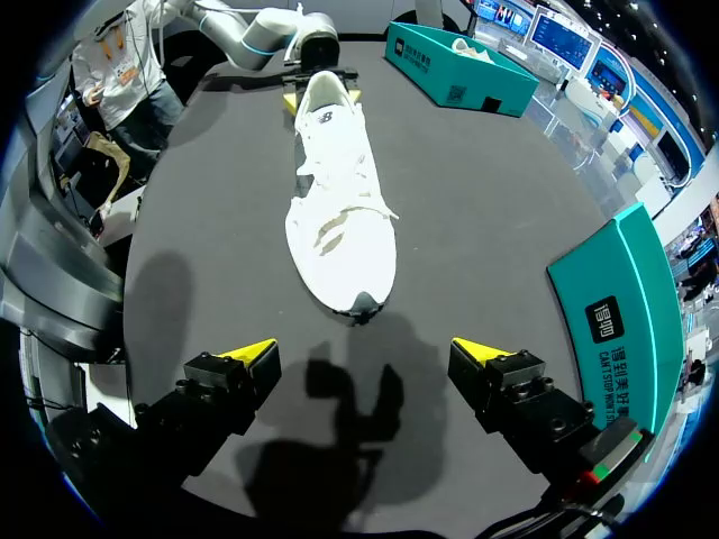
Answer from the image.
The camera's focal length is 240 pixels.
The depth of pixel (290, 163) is 32.1 centimeters.
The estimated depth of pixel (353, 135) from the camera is 21.2 centimeters.
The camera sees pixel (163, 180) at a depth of 30.2 centimeters.
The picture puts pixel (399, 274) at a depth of 26.0 centimeters.
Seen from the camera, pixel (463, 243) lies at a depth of 28.3 centimeters.
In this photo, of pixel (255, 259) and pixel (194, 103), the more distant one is pixel (194, 103).
